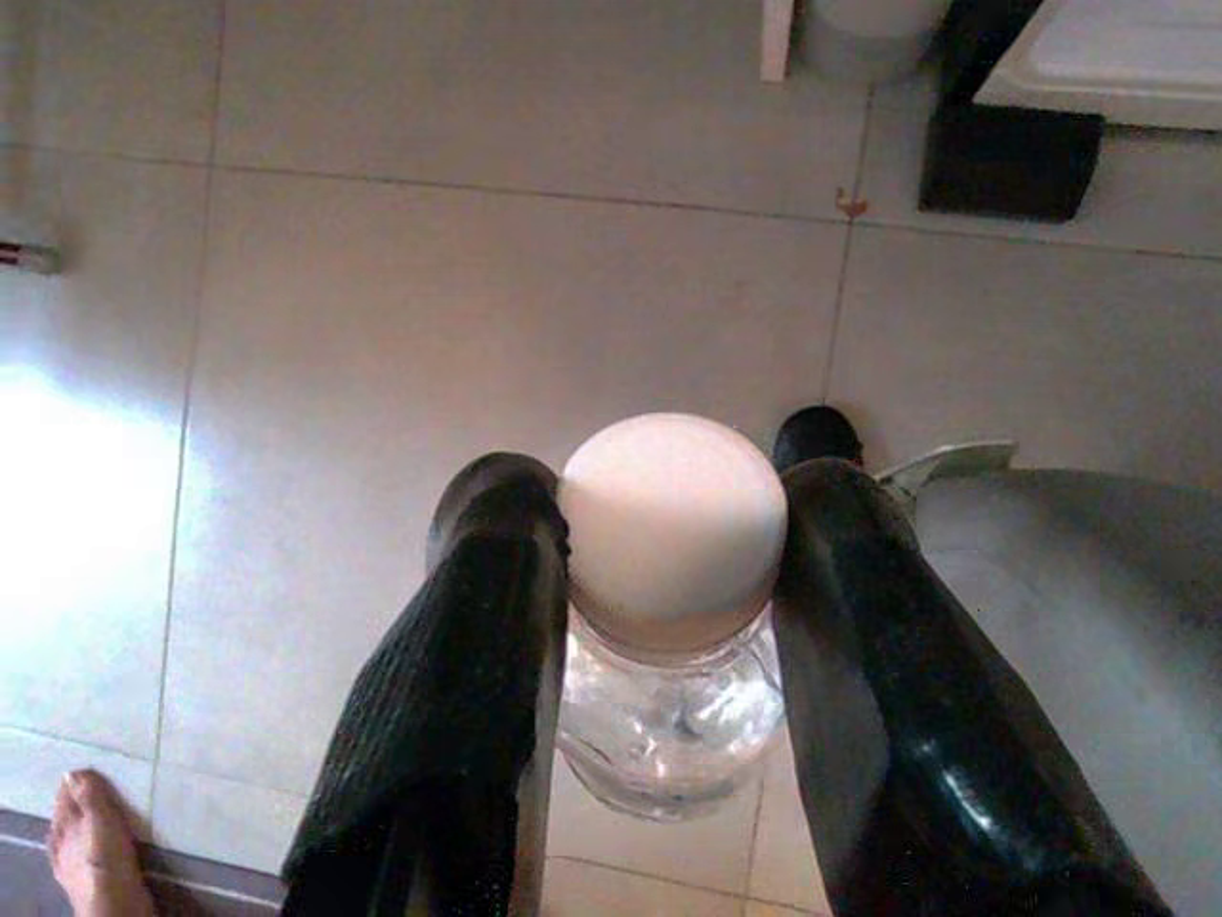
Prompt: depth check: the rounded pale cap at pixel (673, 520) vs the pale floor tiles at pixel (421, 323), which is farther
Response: The pale floor tiles is the more distant one.

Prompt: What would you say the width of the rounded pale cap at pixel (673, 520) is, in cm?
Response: roughly 2.4 cm

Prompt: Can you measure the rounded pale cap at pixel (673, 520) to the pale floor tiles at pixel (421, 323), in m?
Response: Roughly 0.612 m.

